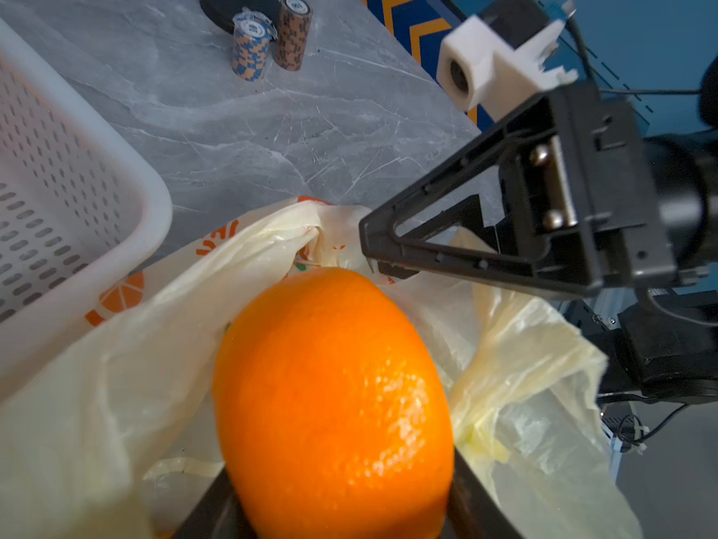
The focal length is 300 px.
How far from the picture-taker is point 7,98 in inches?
7.10

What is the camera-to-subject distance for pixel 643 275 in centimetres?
10.3

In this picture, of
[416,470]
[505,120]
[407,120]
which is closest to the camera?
[416,470]

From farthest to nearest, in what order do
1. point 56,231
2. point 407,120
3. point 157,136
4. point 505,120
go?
point 407,120 → point 157,136 → point 56,231 → point 505,120

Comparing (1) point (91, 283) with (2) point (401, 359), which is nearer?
(2) point (401, 359)

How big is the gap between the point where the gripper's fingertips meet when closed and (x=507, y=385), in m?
0.056

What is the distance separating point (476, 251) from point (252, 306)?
0.079 meters

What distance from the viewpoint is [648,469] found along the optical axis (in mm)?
383

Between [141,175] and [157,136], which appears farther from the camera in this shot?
[157,136]

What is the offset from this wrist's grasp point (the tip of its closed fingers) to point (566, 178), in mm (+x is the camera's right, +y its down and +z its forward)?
(71, -77, 4)

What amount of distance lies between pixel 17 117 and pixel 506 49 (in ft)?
0.977

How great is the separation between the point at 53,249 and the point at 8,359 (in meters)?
0.143

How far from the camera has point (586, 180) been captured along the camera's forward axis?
9.8 cm

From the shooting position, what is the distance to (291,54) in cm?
38.8

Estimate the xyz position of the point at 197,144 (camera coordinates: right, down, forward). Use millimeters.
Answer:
(-169, -121, 305)

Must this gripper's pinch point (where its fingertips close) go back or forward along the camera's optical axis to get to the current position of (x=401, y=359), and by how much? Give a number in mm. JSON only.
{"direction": "back", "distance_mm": 27}

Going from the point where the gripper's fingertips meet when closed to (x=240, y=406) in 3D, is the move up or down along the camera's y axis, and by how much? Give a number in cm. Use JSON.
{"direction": "up", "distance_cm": 2.2}

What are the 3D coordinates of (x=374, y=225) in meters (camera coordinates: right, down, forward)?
(0.006, -0.017, 0.125)

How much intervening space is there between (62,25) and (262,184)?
0.836 ft

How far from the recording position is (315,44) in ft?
1.494

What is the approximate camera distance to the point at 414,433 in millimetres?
64

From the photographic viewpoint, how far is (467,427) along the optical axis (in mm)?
111

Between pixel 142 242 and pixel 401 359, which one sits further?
pixel 142 242

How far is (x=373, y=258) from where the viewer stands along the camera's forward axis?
12.5 cm

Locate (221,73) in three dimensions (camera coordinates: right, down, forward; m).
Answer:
(-0.168, -0.223, 0.357)

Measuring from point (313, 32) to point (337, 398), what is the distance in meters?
0.553

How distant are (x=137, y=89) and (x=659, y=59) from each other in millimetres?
672
